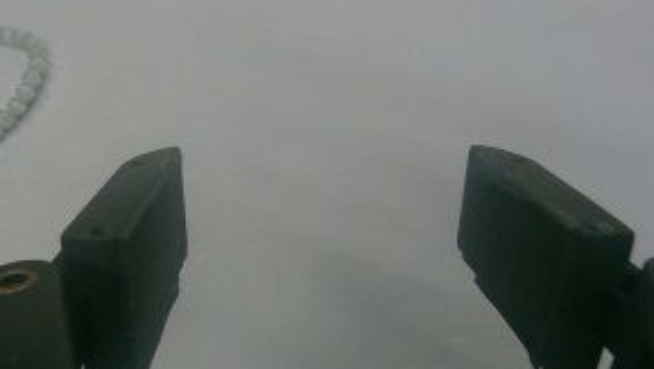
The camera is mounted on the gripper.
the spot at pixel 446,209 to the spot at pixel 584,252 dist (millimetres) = 78
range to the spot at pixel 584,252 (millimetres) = 72
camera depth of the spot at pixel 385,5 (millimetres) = 189
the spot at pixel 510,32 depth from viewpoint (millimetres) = 185
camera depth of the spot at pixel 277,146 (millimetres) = 157
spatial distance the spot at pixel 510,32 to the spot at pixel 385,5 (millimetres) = 46
